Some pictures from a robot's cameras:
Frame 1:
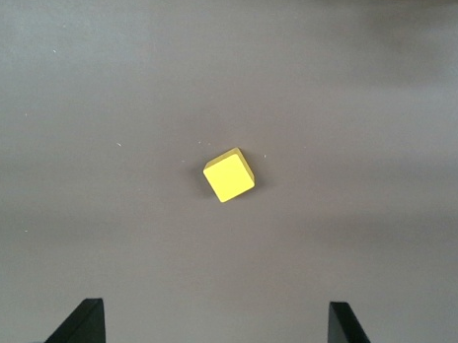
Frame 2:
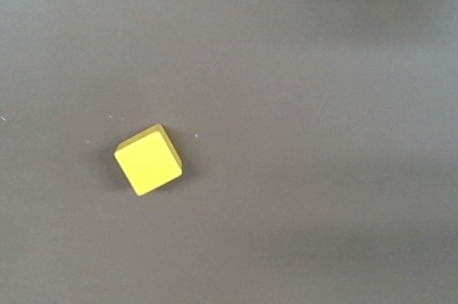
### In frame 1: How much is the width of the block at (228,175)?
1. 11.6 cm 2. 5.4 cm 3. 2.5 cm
2

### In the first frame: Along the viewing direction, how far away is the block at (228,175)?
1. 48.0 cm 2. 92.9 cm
1

